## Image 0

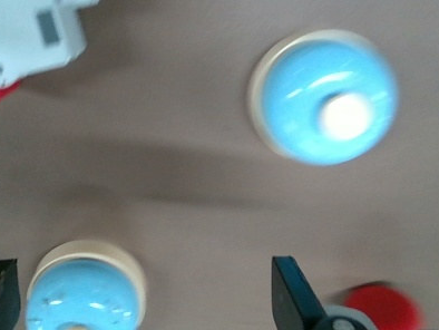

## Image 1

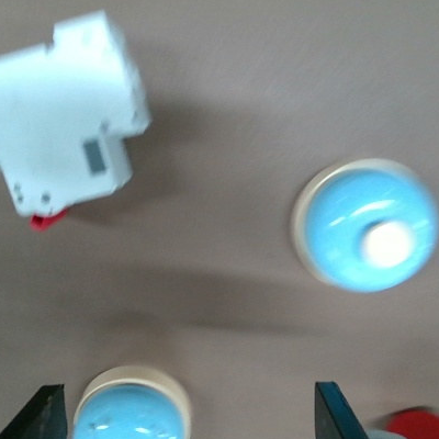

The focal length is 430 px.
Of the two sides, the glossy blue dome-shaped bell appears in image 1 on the left.
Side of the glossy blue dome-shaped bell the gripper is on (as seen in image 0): right
